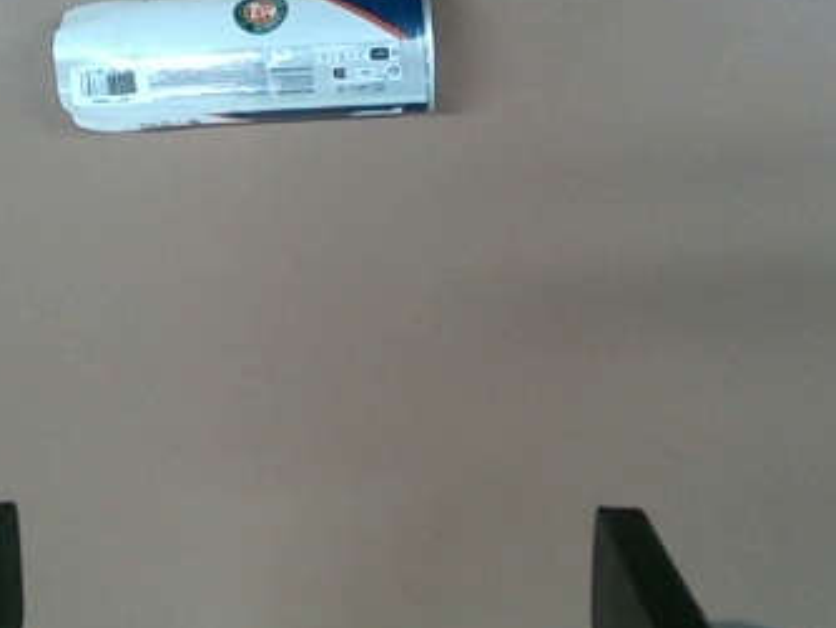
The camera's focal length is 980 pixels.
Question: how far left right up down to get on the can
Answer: Roughly 2.9 centimetres to the left and 10.7 centimetres up.

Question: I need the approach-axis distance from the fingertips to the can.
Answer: 37.1 centimetres from the fingertips.

